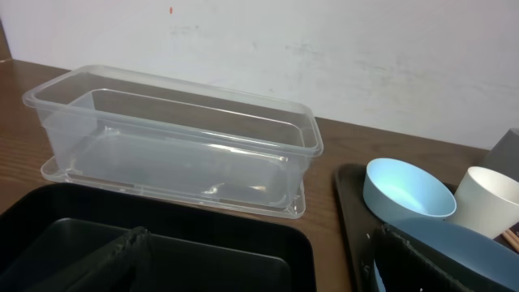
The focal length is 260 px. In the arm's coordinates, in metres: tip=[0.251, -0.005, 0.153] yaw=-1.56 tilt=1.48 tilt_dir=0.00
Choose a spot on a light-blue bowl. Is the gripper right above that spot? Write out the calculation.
Light-blue bowl: at (405, 191)
Spot straight below the gripper: below the picture
Offset right in the picture ≈ 0.260 m
Offset up in the picture ≈ 0.252 m
Picture right, in the arm's axes = (cos(yaw), sin(yaw)) = (cos(-1.56), sin(-1.56)) = (0.011, -1.000)
Picture up, in the arm's axes = (-sin(yaw), cos(yaw)) = (1.000, 0.011)
Move = offset right × picture right + offset up × picture up = 0.260 × (0.011, -1.000) + 0.252 × (1.000, 0.011) = (0.255, -0.257) m
New position = tip + move = (0.251, -0.005) + (0.255, -0.257) = (0.506, -0.262) m
Length of the move = √(0.255² + (-0.257)²) = 0.362 m
Lined up (within 0.02 m)? 0.362 ≥ 0.02, so no
